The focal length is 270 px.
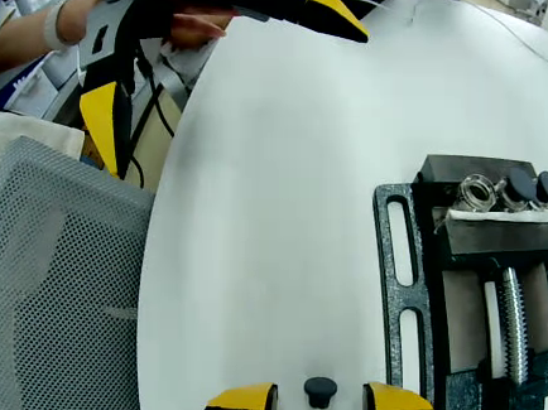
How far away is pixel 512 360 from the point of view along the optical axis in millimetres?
73

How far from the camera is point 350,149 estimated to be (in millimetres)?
196

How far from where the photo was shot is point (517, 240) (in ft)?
0.30

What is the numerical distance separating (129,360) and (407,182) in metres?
0.27

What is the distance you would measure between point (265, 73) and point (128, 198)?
190mm

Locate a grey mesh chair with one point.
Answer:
(38,356)

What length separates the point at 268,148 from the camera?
0.711ft

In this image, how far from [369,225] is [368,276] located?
1.35 inches

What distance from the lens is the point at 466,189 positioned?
11.0cm

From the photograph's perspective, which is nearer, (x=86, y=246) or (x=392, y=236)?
(x=392, y=236)

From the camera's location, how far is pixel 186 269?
18.5 cm

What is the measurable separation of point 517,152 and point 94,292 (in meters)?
0.38

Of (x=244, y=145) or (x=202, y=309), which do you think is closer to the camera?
(x=202, y=309)

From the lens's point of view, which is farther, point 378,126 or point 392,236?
point 378,126

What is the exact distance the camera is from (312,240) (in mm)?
169

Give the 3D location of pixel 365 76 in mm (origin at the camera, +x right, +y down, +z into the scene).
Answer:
(84, -134, 237)

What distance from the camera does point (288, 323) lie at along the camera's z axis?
147mm

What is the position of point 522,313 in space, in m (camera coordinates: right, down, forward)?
(0.120, 0.047, 0.080)
